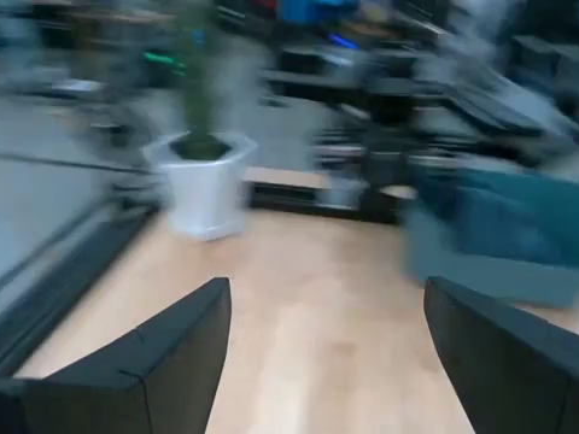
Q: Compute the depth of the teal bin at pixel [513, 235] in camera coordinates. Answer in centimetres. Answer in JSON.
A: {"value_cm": 52.6}
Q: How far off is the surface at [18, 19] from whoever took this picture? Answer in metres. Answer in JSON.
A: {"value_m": 3.685}
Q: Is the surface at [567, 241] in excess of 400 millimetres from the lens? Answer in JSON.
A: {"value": true}
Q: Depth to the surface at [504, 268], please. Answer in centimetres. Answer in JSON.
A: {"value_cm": 49.9}
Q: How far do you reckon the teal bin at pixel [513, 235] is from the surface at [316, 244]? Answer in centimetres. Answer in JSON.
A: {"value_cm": 27.4}
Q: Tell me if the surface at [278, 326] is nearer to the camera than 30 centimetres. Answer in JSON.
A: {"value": false}
